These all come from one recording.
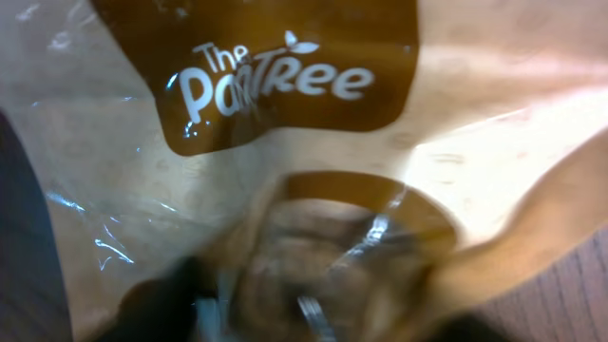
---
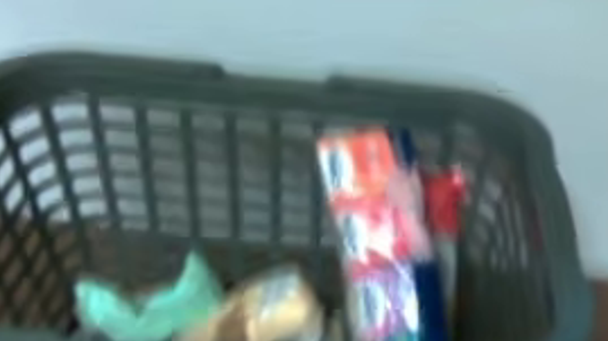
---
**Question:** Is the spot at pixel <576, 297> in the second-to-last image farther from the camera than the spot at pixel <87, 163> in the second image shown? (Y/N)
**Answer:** N

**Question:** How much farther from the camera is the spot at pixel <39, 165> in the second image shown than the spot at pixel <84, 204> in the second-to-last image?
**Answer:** 0.565 m

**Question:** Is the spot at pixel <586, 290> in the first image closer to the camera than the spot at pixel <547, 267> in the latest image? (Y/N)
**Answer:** Y

